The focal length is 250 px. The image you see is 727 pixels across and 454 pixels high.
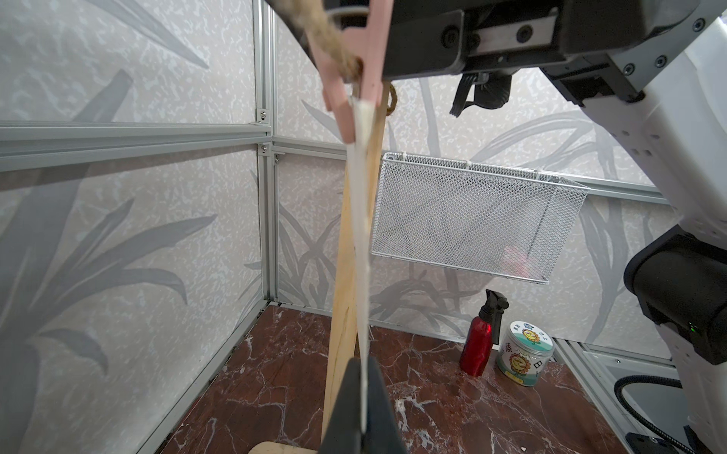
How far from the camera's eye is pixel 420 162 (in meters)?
0.534

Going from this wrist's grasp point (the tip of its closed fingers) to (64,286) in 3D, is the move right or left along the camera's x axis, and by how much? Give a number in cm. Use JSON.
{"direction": "left", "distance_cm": 30.0}

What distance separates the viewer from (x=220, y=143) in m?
0.404

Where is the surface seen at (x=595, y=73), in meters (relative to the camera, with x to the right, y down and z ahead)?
(0.156, -0.095, 0.170)

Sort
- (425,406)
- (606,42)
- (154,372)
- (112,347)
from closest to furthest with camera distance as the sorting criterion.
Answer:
(606,42) → (112,347) → (154,372) → (425,406)

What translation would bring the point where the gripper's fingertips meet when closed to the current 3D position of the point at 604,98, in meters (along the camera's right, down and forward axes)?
(0.174, -0.136, 0.088)

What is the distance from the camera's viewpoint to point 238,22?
44.7cm

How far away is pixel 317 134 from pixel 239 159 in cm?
16.8

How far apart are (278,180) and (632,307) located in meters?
0.879

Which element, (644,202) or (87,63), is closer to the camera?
(87,63)

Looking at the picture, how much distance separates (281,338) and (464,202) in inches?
18.85

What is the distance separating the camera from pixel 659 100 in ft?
0.535

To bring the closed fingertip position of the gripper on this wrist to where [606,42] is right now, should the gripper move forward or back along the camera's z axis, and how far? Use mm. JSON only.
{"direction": "back", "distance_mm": 20}

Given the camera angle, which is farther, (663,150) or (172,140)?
(172,140)

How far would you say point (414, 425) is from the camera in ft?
1.373

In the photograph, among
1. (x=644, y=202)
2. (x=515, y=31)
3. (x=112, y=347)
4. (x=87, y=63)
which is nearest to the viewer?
(x=515, y=31)

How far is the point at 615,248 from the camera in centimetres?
55.8

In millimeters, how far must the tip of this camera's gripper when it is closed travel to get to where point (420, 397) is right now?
455

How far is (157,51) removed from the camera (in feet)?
1.032

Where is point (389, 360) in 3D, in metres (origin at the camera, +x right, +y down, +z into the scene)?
(0.056, 0.263, 0.530)

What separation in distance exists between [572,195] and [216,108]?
64.6cm

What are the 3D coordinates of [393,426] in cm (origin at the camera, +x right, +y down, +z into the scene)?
(0.8, 4.7, 6.3)

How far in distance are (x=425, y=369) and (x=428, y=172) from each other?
1.248 feet

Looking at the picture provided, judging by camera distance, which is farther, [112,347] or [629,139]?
[112,347]

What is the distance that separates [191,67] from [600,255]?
2.792ft

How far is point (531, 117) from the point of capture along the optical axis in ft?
1.653

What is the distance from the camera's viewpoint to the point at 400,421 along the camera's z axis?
1.386 ft
